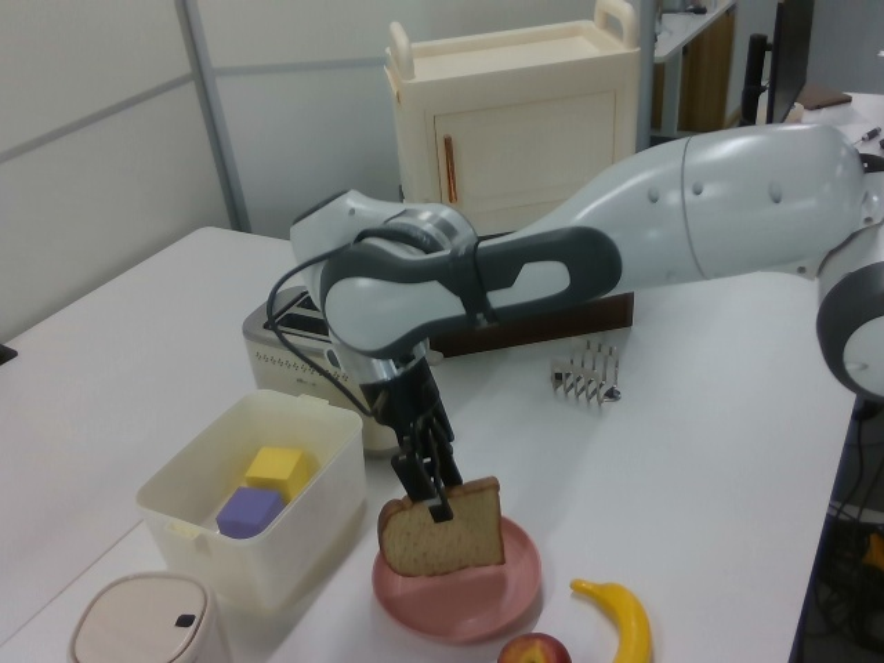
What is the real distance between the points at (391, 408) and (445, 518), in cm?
13.6
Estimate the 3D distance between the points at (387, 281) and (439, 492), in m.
0.290
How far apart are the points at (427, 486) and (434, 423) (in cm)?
7.8
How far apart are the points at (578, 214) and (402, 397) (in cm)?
29.9
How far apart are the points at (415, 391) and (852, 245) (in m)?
0.422
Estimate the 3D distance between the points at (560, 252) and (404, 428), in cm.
30.8
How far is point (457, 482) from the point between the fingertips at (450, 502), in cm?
3.1
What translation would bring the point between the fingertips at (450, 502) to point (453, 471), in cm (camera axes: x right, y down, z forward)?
0.3, -3.0, 2.0
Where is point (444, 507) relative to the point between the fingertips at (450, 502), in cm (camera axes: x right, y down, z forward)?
-0.8, -0.2, -4.1
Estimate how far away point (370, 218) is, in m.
0.774
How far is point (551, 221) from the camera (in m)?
0.633
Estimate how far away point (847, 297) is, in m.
0.553
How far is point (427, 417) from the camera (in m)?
0.897
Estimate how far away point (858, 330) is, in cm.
54.3
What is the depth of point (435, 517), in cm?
88.2
